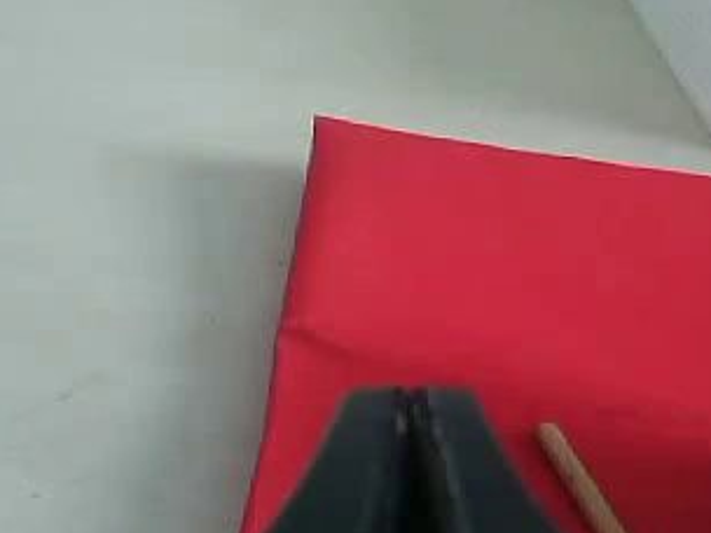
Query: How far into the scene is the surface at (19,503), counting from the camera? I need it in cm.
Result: 32 cm
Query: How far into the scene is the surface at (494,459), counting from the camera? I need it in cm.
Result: 10 cm
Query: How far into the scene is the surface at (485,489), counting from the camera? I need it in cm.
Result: 9 cm
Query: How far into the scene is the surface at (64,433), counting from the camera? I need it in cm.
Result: 34 cm
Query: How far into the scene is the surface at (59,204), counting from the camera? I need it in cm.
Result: 41 cm
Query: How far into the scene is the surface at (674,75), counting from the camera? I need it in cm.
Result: 53 cm
